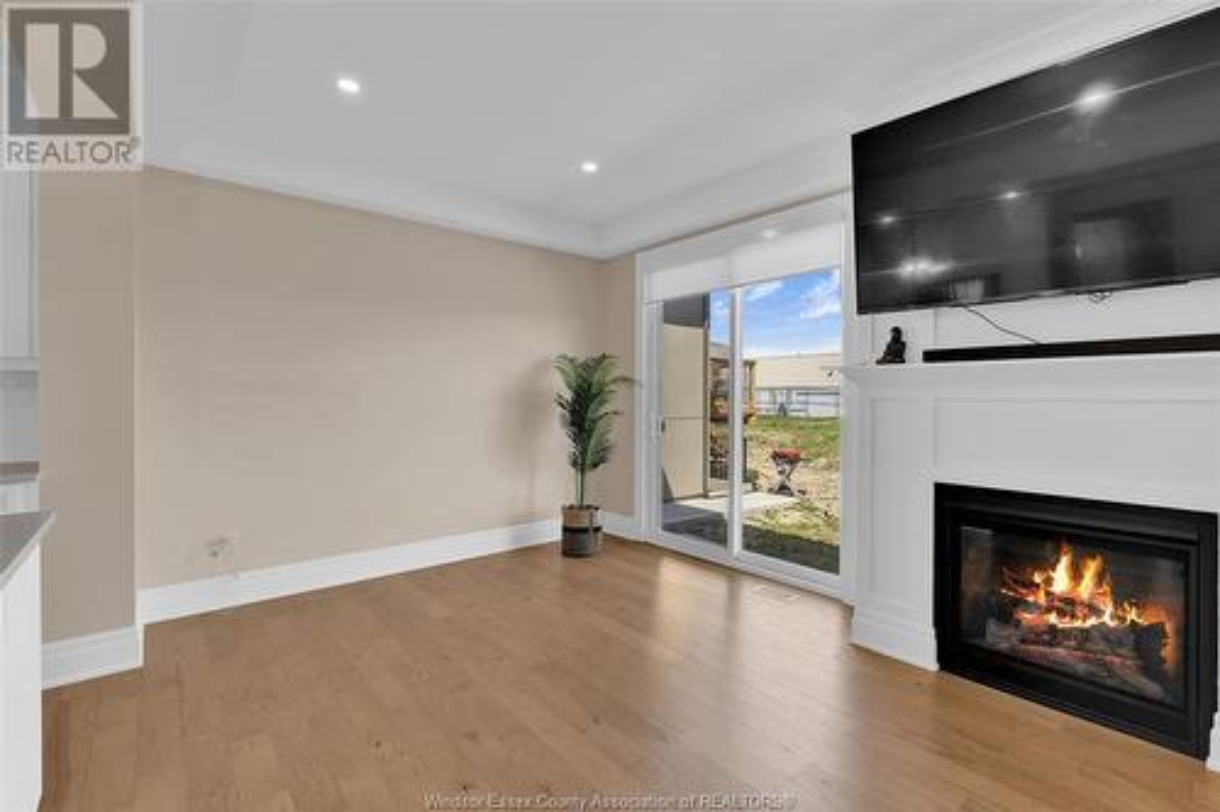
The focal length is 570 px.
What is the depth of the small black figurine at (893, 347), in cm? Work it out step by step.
Endpoints: (893, 326), (893, 364)
Real size ≈ 18.5 cm
Apparent size = 364 - 326 = 38 px
Distance = focal length * real size / apparent size = 570 * 18.5 / 38 = 277.5 cm
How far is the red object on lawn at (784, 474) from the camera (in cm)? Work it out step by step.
Endpoints: (787, 447), (780, 494)
Real size ≈ 34.2 cm
Apparent size = sqrt((787 - 780)^2 + (494 - 447)^2) = 48 px
Distance = focal length * real size / apparent size = 570 * 34.2 / 48 = 406.1 cm
